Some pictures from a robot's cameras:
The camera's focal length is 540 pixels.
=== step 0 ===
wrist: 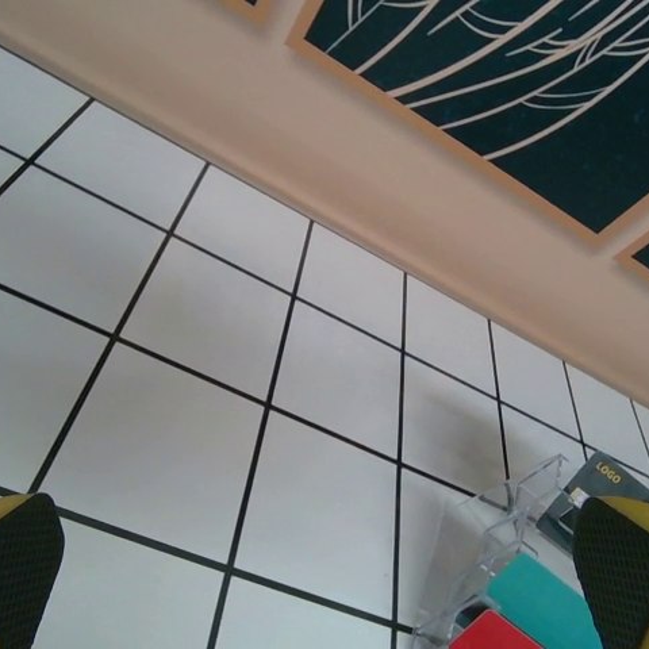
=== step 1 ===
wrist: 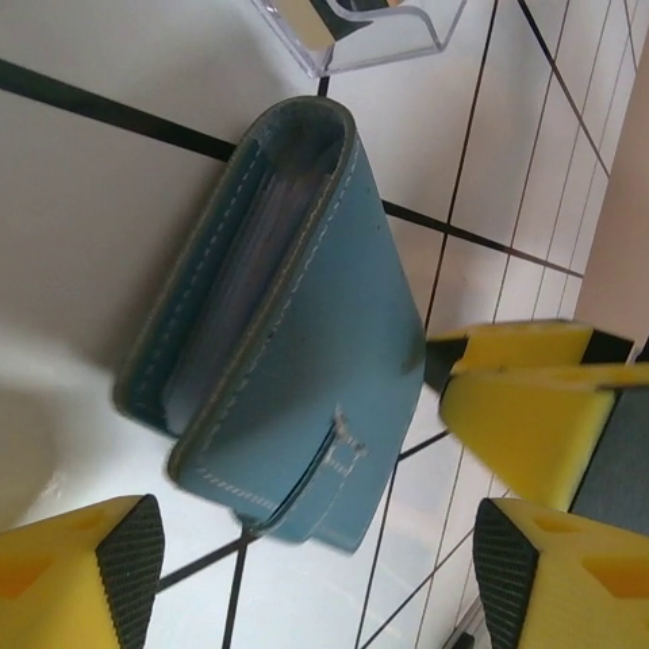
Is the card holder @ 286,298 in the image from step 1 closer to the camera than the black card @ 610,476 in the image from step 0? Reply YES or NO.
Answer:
YES
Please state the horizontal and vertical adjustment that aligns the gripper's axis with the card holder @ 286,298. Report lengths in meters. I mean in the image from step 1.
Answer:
left by 0.006 m and up by 0.036 m
